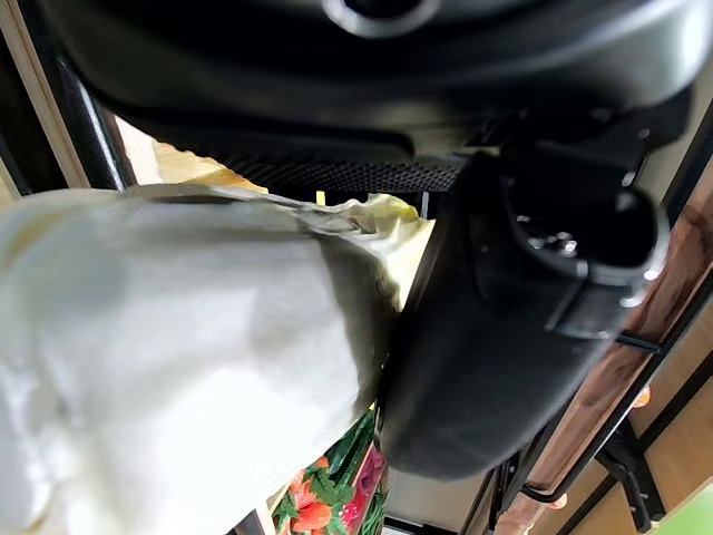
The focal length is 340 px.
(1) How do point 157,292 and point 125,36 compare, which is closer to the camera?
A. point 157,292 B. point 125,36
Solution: B
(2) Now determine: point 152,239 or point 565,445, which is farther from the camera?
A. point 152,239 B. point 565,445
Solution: B
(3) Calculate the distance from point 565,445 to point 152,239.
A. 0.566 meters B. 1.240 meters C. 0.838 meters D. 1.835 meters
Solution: C
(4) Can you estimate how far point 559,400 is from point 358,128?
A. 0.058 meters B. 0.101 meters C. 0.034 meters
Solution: A
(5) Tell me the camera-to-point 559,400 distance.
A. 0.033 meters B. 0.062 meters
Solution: B
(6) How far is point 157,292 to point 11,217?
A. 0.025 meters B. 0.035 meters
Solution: B
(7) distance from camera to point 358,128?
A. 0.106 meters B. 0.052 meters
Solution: B
